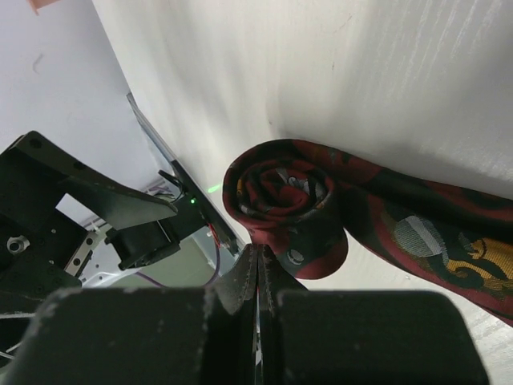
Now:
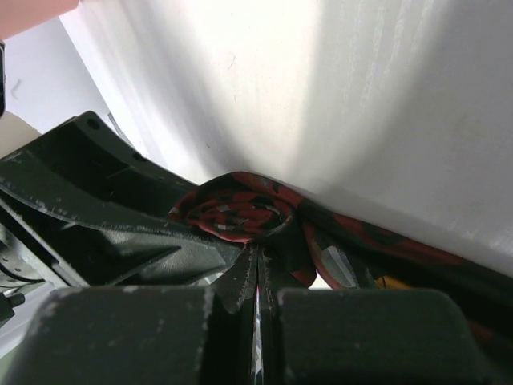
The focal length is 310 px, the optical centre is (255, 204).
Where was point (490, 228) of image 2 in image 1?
out of view
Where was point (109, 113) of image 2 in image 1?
[129, 94]
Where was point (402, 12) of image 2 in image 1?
out of view
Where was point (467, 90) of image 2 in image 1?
out of view
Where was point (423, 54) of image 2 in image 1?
out of view
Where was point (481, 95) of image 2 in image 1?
out of view
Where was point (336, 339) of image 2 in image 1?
on the gripper
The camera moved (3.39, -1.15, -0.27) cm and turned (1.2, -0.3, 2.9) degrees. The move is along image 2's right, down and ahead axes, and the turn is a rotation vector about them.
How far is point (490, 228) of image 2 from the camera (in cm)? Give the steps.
In image 1: out of view, so can't triangulate
Depth by eye: about 7.9 cm
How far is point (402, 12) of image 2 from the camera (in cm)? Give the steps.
In image 1: out of view, so can't triangulate
Depth by eye: about 6.5 cm
